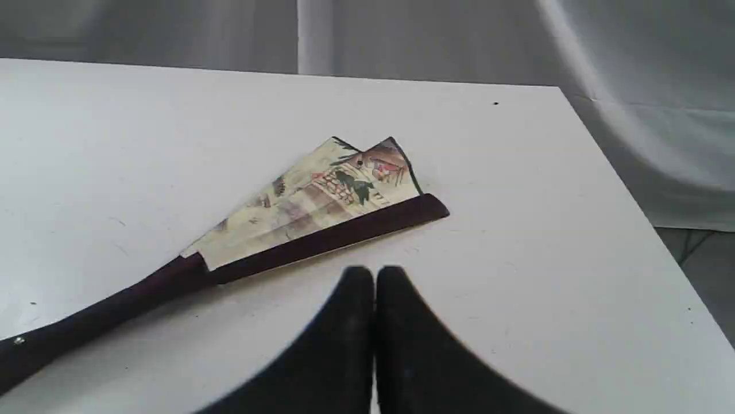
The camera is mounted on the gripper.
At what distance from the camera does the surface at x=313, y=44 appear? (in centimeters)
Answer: 121.6 cm.
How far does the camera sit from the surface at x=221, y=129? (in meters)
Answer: 0.541 m.
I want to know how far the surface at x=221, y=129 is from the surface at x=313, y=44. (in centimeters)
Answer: 72.6 cm.
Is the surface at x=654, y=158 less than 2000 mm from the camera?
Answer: Yes.
